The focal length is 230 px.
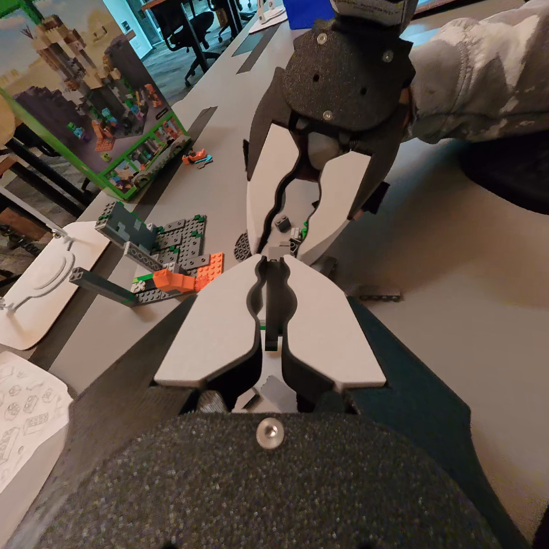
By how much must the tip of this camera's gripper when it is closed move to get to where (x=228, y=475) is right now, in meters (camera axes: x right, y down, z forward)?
(-0.008, 0.047, -0.101)

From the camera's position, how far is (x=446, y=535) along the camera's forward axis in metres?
0.037

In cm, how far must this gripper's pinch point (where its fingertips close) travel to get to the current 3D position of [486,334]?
16.7

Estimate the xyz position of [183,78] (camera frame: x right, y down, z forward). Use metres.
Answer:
(-1.313, -2.820, 3.309)

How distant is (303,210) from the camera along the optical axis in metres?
0.287

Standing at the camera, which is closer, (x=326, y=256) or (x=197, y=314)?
(x=197, y=314)

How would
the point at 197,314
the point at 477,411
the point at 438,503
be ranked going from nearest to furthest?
the point at 438,503
the point at 197,314
the point at 477,411

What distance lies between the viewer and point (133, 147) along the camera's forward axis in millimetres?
410

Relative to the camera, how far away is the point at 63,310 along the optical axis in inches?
12.84

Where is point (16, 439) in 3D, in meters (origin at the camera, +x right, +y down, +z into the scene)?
(-0.262, 0.167, 0.234)

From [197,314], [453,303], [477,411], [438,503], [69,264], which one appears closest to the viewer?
[438,503]

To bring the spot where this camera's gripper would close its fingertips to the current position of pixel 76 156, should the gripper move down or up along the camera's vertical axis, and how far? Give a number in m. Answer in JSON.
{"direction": "up", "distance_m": 0.175}

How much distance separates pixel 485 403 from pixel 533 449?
27mm

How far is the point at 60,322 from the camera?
31.6 centimetres

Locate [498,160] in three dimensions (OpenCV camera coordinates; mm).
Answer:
(213, -109, 220)

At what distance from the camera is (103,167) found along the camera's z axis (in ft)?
1.274

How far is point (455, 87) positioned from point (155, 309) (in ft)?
1.158

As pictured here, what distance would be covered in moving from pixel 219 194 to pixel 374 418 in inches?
14.16

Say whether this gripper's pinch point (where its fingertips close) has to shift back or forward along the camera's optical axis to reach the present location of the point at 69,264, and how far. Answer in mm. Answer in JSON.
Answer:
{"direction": "forward", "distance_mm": 225}

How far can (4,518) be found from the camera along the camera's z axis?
0.186 metres

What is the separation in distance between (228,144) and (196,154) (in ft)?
0.210

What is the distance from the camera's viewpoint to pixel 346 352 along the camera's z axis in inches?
2.81

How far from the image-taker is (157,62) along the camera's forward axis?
13.934 ft

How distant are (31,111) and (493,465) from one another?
59.2cm

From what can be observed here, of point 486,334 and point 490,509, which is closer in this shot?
point 490,509

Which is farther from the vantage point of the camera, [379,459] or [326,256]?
[326,256]

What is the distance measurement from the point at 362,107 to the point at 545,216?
0.194 meters
